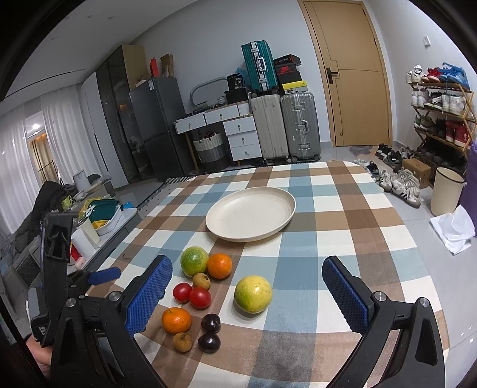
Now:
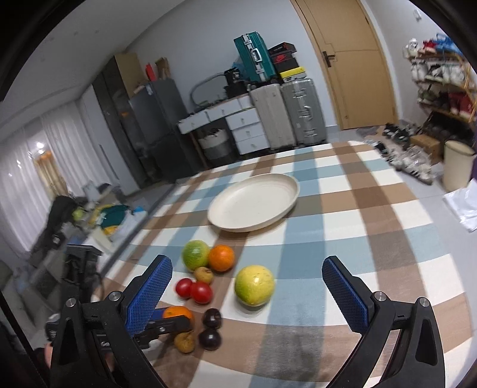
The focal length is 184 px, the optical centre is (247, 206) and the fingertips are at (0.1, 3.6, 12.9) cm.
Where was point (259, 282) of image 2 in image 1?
[259, 291]
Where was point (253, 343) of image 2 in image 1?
[251, 346]
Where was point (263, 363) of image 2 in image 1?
[260, 365]
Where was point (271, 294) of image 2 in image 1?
[269, 302]
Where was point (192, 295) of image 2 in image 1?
[191, 299]
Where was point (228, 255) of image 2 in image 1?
[227, 263]
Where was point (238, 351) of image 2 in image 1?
[236, 354]
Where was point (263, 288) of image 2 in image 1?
[263, 297]
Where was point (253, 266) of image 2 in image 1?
[254, 276]
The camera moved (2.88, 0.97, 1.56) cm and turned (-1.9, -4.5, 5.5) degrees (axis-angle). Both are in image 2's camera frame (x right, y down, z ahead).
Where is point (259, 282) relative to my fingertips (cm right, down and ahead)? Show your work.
Match in image 1: (259, 291)
Lens distortion: too large to triangulate
Estimated depth ≈ 19.9 cm
Right of the camera ≈ 1.4 cm
Down from the camera ≈ 8.7 cm
From the fingertips = (right, down, depth) - fingertips = (1.4, 8.7, 19.9) - (0.1, 3.6, 12.9) = (1.3, 5.1, 7.0) cm
Between the fingers? no
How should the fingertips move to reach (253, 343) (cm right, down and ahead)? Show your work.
Match in image 1: (251, 346)
Lens distortion: too large to triangulate
Estimated depth ≈ 17.0 cm
Right of the camera ≈ 0.7 cm
Down from the camera ≈ 15.9 cm
From the fingertips = (right, down, depth) - fingertips = (0.7, 15.9, 17.0) - (0.1, 3.6, 12.9) = (0.6, 12.3, 4.1) cm
Between the fingers? no
